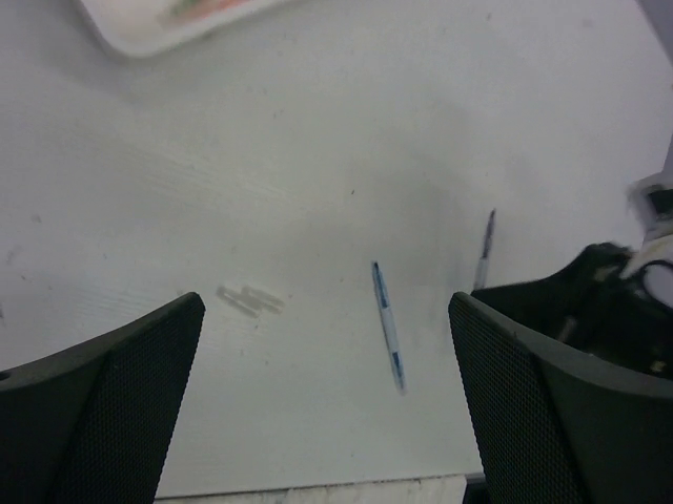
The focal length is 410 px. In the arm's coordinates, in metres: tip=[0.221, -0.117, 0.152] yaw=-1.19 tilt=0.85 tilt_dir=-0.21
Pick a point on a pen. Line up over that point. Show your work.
Pen: at (380, 286)
Where the gripper would land: (201, 257)
Error right in the image ~ 0.157 m
Error up in the image ~ -0.040 m
Image right, in the arm's axes = (cos(yaw), sin(yaw)) = (cos(-1.19), sin(-1.19)) = (0.372, -0.928)
Image up, in the arm's axes = (-sin(yaw), cos(yaw)) = (0.928, 0.372)
Move = error right * image right + error up * image up = 0.157 * (0.372, -0.928) + (-0.040) * (0.928, 0.372) = (0.021, -0.161) m
Goal = tip + move = (0.221, -0.117) + (0.021, -0.161) = (0.242, -0.278) m
Distance to move = sqrt(0.021**2 + (-0.161)**2) = 0.162 m
Lined up already (within 0.02 m)? 0.162 >= 0.02, so no
